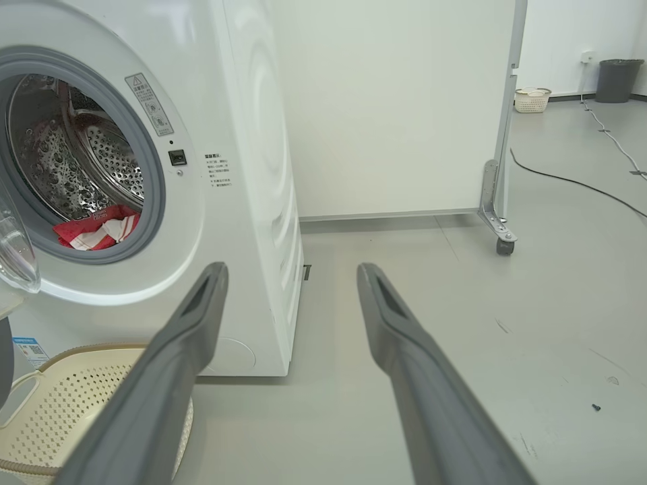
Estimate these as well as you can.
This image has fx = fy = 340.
Prompt: Which side is the dark bin at (619, 69) on compared to the basket at (28, 443) in the image, right or left?
Response: Right.

Prompt: For reaching the dark bin at (619, 69), does the basket at (28, 443) go up or down in the picture?
Response: Up.

Prompt: To get to the dark bin at (619, 69), which way along the depth axis does the basket at (28, 443) move, closer to the camera or farther from it?
Response: Farther.

Prompt: Is the dark bin at (619, 69) narrow enough relative to a 10 centimetres gripper opening?
Response: Nope.

